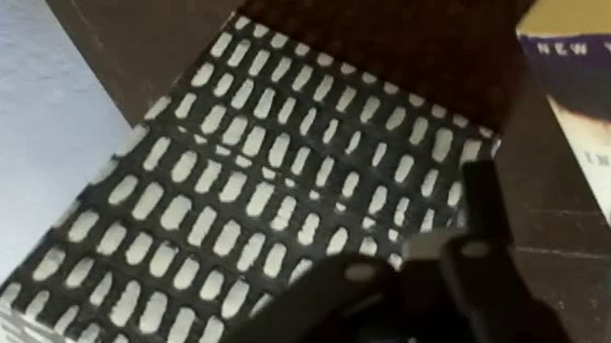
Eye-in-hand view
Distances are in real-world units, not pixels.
Point (538, 340) and point (574, 241) are 23.1 cm apart.
Seen from the camera, of point (274, 211) and point (62, 110) the further one is point (62, 110).
From the camera, point (574, 241) is more distant than point (538, 340) by 21.6 cm.
